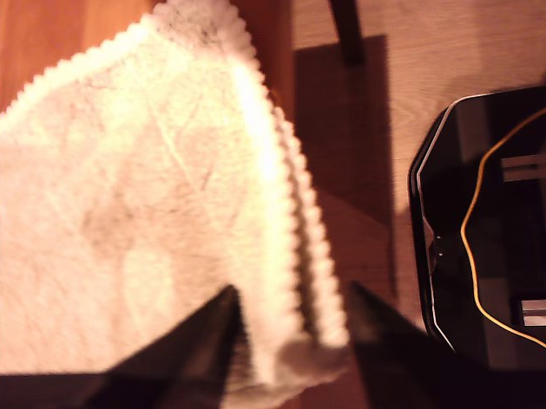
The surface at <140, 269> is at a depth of 14.6 cm.
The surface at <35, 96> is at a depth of 16.5 cm.
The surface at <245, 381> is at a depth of 11.9 cm.
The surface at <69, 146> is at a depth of 15.8 cm.
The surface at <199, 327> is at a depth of 10.0 cm.
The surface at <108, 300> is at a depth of 14.7 cm.
